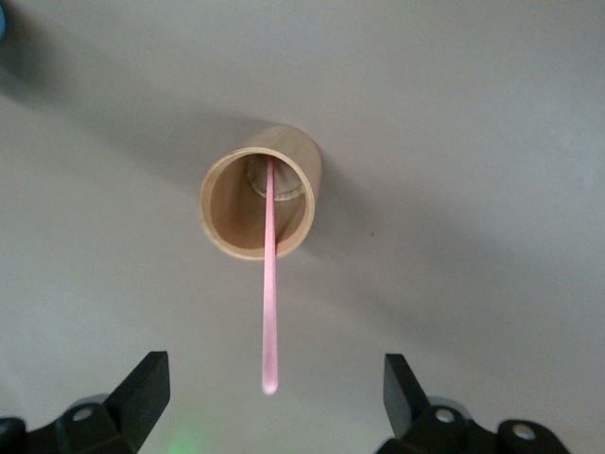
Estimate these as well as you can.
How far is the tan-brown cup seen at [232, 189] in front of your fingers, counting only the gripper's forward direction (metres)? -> The along-axis distance from the fingertips to the tan-brown cup seen at [232, 189] works out to 0.152 m.
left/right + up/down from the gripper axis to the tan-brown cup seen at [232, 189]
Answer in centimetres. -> Aligning the claw with the tan-brown cup seen at [232, 189] in the tool frame takes 4.9 cm to the left and 7.5 cm up.
